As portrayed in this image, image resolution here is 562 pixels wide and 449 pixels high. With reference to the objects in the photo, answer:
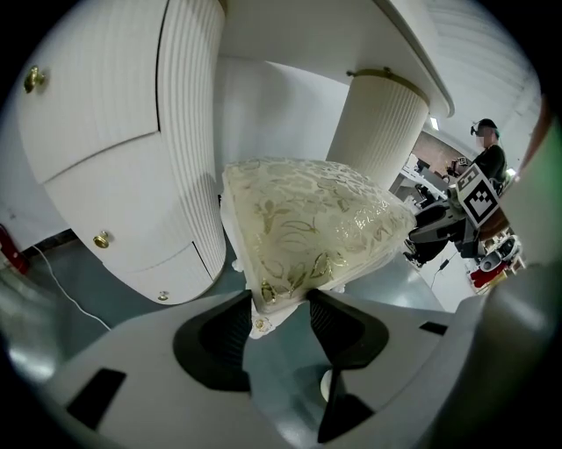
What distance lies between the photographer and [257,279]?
0.282 feet

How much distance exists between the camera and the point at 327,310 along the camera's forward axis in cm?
7.2

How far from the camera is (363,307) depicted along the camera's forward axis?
59 mm
